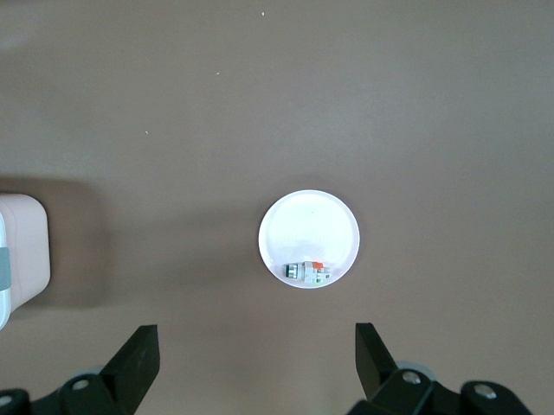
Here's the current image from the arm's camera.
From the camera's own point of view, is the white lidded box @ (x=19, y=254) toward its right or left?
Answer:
left
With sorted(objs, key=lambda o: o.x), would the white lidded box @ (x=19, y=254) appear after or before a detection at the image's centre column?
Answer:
before
